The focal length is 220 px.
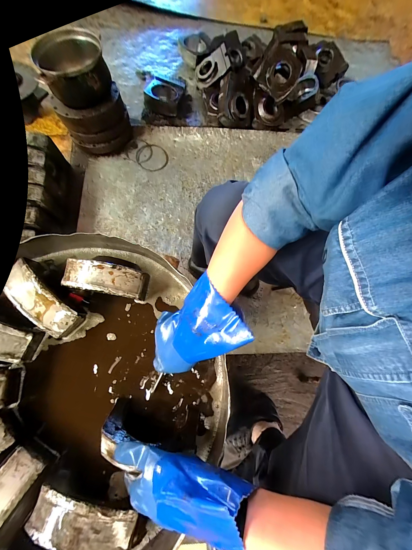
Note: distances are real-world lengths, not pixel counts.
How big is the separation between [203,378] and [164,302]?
182mm

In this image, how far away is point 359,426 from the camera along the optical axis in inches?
13.56

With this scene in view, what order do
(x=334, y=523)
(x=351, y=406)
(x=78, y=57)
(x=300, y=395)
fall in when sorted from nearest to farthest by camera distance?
(x=334, y=523) < (x=351, y=406) < (x=300, y=395) < (x=78, y=57)

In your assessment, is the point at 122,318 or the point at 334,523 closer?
the point at 334,523

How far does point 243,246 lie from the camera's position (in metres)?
0.302

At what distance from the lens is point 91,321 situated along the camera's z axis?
1.557 feet

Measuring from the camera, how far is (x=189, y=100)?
116.7 centimetres

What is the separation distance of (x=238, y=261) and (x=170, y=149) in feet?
3.055

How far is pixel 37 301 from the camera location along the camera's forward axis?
0.416 meters

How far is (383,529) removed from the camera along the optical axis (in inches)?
8.95

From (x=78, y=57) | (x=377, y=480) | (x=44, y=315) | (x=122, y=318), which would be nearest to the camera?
(x=377, y=480)

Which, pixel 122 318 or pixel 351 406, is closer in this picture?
pixel 351 406

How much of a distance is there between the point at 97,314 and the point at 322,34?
2.165m

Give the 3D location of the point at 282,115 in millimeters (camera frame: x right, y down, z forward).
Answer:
(393, -822, 1129)

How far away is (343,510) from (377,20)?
2207mm

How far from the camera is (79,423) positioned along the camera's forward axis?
43.0 cm

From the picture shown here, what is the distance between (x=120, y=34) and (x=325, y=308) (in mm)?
1926

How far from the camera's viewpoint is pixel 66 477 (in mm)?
392

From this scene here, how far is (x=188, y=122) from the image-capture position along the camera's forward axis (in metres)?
1.126

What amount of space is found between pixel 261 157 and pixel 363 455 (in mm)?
1087

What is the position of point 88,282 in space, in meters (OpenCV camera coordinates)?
(-0.232, 0.015, 0.432)

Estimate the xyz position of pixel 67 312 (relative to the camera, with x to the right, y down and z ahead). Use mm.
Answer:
(-271, 73, 429)

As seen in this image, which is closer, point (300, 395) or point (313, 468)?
point (313, 468)
